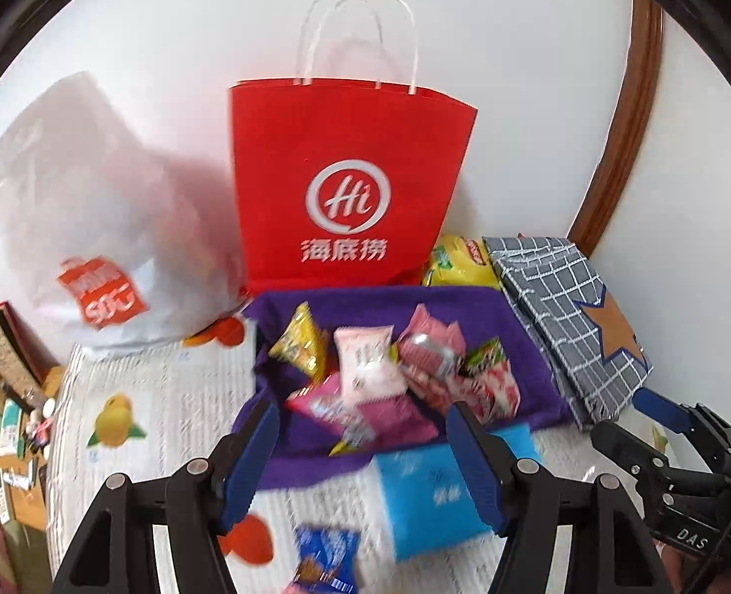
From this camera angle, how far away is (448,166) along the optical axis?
0.29 meters

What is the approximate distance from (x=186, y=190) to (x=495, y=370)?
43.7 centimetres

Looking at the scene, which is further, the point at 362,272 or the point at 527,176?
the point at 527,176

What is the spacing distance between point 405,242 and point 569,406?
0.982ft

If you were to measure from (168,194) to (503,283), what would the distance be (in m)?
0.46

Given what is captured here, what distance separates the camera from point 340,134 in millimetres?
247

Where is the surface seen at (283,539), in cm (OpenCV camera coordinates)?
(-7.0, 20.2, 19.0)

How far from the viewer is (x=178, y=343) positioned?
12.55 inches

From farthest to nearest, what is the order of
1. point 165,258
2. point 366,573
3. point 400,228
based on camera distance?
point 400,228
point 165,258
point 366,573

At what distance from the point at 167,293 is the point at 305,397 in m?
0.17

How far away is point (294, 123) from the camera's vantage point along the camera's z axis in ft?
0.75

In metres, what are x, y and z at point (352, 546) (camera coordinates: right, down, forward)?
(-0.010, 0.204, 0.188)

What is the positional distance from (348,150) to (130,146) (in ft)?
0.67

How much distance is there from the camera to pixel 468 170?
44.6 cm

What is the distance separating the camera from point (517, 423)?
0.871 ft

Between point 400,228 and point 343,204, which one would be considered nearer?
point 343,204

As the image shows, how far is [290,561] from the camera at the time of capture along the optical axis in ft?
0.57

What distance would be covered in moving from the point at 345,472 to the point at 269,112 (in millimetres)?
320

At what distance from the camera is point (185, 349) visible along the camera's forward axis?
1.028 ft

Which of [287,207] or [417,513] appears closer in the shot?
[417,513]

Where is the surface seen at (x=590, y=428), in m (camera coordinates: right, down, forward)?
(0.291, 0.159, 0.283)

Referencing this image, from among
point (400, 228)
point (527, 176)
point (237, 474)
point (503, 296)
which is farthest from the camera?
point (527, 176)

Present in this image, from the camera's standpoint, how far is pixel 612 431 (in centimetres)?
11.2
